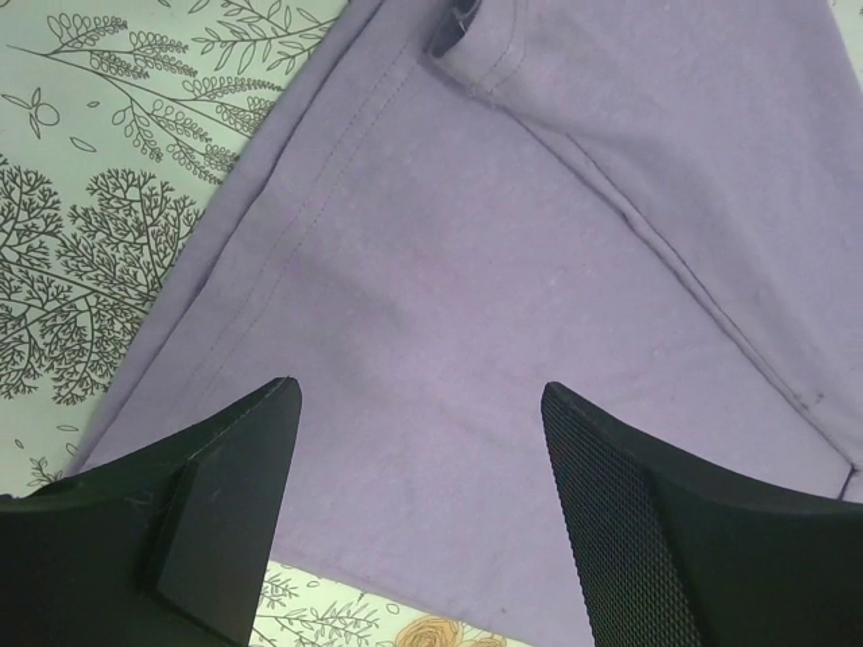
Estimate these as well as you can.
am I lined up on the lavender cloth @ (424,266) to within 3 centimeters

Yes

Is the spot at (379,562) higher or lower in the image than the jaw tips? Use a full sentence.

The spot at (379,562) is lower in the image.

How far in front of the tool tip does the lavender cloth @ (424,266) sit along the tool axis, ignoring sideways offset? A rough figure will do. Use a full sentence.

The axial distance from the jaws to the lavender cloth @ (424,266) is 7 centimeters.

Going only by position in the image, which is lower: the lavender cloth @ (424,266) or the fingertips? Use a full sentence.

In the image, the fingertips appear lower than the lavender cloth @ (424,266).

